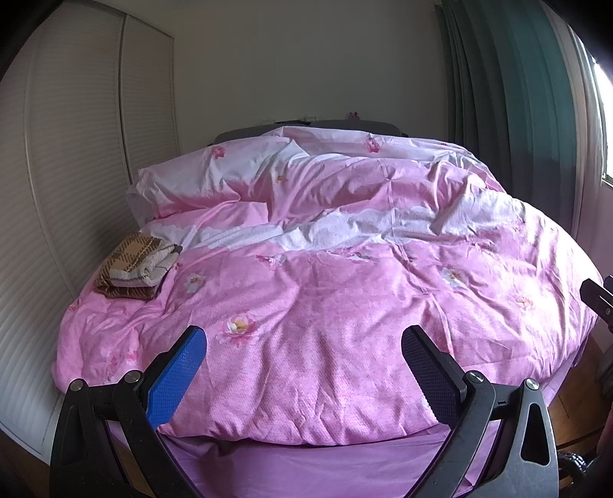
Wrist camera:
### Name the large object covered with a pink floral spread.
It is a bed.

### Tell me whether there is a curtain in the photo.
Yes, there is a curtain on the right side.

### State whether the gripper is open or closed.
The gripper is open.

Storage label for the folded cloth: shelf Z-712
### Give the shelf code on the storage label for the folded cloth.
The shelf code is Z-712.

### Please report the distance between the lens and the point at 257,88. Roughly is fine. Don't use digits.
one hundred ninety-one centimetres

